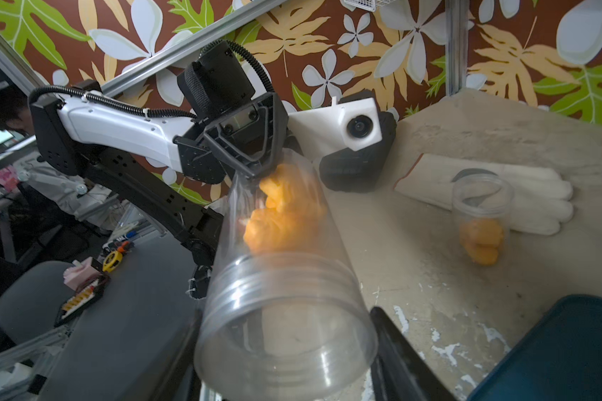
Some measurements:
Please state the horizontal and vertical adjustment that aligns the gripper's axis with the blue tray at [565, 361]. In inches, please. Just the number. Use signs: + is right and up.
(11.9, -7.2)
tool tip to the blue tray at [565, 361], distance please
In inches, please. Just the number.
14.4
